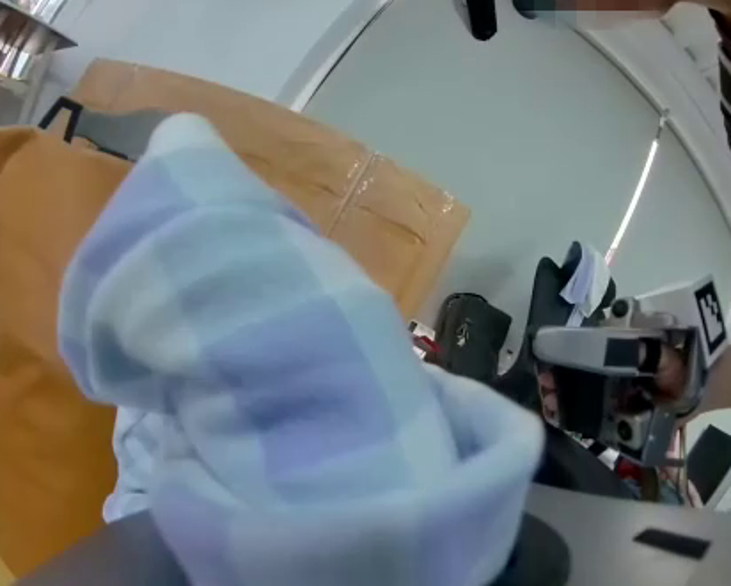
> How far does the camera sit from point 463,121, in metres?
1.105 m
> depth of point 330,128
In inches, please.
35.4 in
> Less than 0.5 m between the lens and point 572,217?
No
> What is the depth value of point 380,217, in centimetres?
93.0 cm
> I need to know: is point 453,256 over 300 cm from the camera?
No
